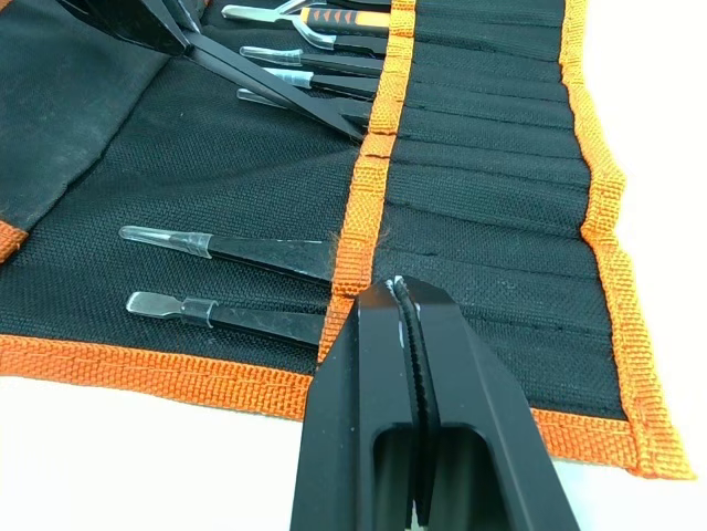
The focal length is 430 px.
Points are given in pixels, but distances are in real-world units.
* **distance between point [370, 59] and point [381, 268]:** 9.5 centimetres
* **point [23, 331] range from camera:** 10.2 centimetres
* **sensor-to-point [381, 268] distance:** 11.2 centimetres
